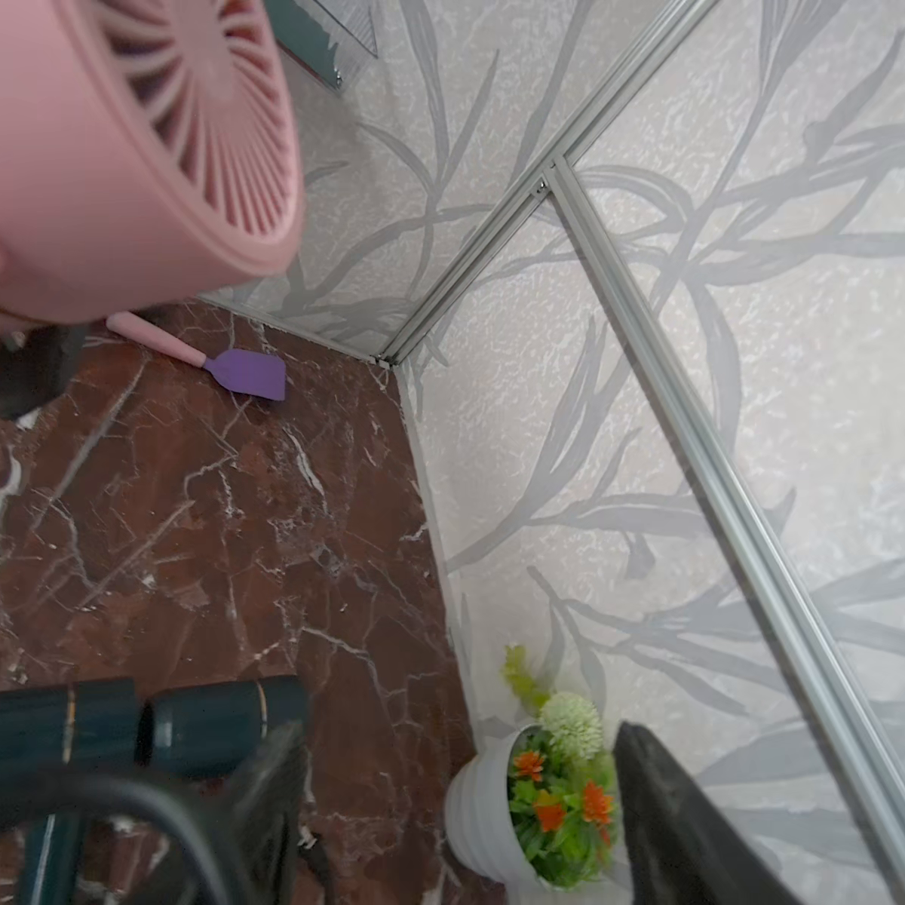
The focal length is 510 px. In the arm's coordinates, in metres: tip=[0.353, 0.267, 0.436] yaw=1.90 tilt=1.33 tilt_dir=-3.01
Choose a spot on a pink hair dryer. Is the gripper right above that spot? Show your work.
Pink hair dryer: pixel (46, 158)
Where the gripper would land: below the picture
Gap right in the picture ≈ -0.092 m
Gap up in the picture ≈ 0.033 m
Picture right, in the arm's axes = (cos(yaw), sin(yaw)) = (cos(1.90), sin(1.90)) = (-0.323, 0.946)
Picture up, in the arm's axes = (-sin(yaw), cos(yaw)) = (-0.946, -0.323)
Move = gap right × picture right + gap up × picture up = -0.092 × (-0.323, 0.946) + 0.033 × (-0.946, -0.323) = (-0.002, -0.098) m
New position = tip + move = (0.353, 0.267) + (-0.002, -0.098) = (0.351, 0.169) m
Distance to move = √((-0.002)² + (-0.098)²) = 0.098 m
Lined up (within 0.02 m)? 0.098 ≥ 0.02, so no
